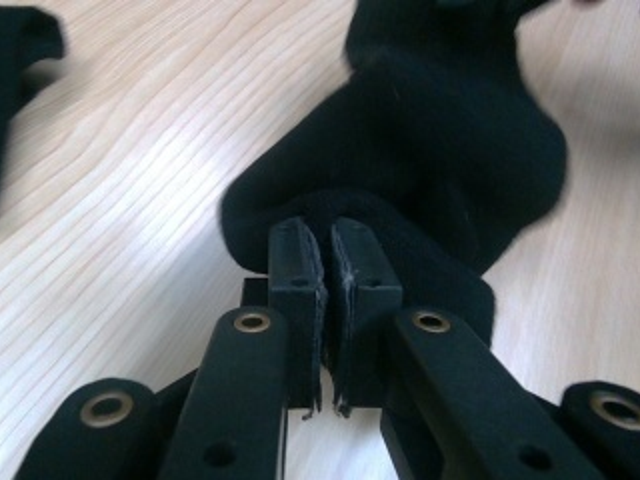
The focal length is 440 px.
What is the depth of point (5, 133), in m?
0.169
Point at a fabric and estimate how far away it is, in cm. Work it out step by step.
Pixel: (425, 155)
Opposite edges: (312, 113), (561, 188)
Span in pixels = sqrt((561 - 312)^2 + (188 - 113)^2) = 260 px
Real span: about 7.2 cm
Depth = focal length * real span / span in pixels = 440 * 7.2 / 260 = 12.2 cm
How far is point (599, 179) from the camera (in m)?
0.225
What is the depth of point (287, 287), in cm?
7.6
